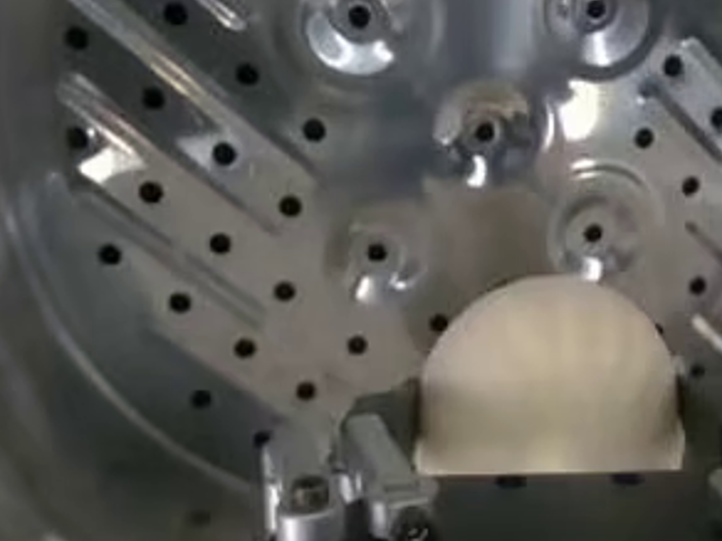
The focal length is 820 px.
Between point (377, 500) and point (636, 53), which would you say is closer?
point (377, 500)

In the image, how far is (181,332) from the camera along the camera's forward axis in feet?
0.879

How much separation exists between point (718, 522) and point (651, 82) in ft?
0.502

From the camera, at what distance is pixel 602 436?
0.214 m

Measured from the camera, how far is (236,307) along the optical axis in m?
0.267

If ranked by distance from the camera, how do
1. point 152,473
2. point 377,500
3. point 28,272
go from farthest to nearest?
point 152,473
point 28,272
point 377,500

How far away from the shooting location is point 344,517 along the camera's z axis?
6.21 inches

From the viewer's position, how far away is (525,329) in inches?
8.60

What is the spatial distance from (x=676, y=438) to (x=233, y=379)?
138 millimetres

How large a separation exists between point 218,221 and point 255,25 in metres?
0.059

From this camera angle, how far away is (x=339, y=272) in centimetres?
26.6

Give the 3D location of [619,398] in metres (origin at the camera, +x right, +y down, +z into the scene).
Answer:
(0.070, 0.035, 0.214)

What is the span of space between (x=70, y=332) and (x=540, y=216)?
0.142 m

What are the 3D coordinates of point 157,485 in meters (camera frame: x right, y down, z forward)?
(-0.061, 0.066, 0.275)

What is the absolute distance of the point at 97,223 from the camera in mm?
254

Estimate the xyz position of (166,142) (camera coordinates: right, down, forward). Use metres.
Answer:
(-0.054, -0.038, 0.251)

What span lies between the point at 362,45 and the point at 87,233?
0.313 ft

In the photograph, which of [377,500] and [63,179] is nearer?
[377,500]

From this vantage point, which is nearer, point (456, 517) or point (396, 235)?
point (456, 517)

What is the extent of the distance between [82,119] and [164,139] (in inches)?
0.85

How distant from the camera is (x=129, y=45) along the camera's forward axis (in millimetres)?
242

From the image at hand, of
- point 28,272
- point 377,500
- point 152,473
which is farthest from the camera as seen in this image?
point 152,473

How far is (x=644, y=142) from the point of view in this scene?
258 mm
